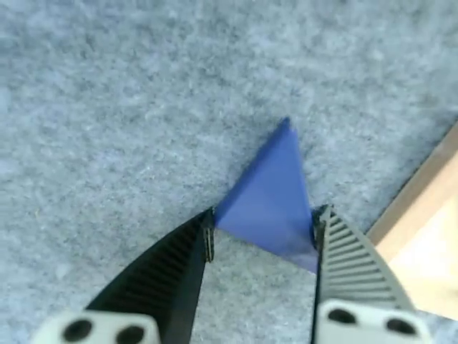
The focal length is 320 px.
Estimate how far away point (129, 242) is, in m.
0.132
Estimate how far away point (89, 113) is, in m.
0.103
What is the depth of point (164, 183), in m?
0.116
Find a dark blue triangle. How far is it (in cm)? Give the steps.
Pixel: (266, 211)
Endpoints: (217, 206), (306, 194)
Span in pixels = √((306 − 217)² + (206 − 194)²) = 90 px
Physical span ≈ 3.3 cm
Depth = focal length × physical span ÷ span in pixels = 320 × 3.3 ÷ 90 = 11.7 cm
